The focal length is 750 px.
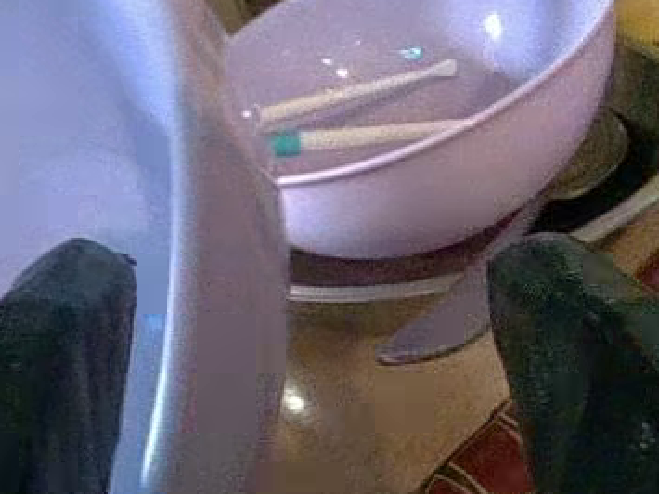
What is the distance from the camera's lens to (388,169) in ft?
0.628

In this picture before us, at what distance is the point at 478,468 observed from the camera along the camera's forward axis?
187 millimetres

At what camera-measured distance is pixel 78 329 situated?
7.2cm

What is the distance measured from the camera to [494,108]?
0.604 ft

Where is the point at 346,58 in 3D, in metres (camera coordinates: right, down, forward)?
(0.006, -0.074, 0.293)

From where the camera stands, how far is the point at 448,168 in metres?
0.194

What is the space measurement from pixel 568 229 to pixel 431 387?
0.186ft

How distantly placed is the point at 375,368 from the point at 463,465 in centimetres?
4.2

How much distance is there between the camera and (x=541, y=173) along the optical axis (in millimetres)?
213

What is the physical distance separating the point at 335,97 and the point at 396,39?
4.0cm

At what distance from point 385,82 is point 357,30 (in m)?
0.032

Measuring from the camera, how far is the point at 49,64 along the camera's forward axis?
0.430 feet

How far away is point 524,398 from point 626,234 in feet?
0.523

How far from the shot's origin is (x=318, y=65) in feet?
0.955

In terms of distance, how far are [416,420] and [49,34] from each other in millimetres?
134

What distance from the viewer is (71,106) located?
0.438 feet

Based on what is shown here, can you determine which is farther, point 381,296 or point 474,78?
point 474,78

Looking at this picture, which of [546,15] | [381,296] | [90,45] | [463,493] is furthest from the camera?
[546,15]

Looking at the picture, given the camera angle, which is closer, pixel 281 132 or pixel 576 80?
pixel 576 80

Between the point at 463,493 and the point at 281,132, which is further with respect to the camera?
the point at 281,132

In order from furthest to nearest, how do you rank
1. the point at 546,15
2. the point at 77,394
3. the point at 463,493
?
the point at 546,15 > the point at 463,493 > the point at 77,394

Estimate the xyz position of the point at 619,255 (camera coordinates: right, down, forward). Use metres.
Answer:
(0.085, 0.002, 0.229)

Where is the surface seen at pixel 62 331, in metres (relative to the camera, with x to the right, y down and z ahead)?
(-0.026, 0.008, 0.070)
